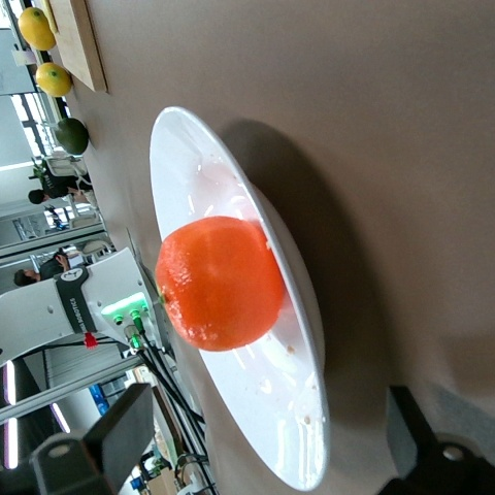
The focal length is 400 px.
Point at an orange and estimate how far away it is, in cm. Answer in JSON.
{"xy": [220, 281], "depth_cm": 18.3}
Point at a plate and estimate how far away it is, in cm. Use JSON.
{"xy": [268, 381], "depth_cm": 25.2}
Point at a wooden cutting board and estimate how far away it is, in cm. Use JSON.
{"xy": [75, 38], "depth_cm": 50.2}
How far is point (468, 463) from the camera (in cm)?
10.0
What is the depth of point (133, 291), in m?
0.71
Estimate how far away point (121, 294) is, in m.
0.70
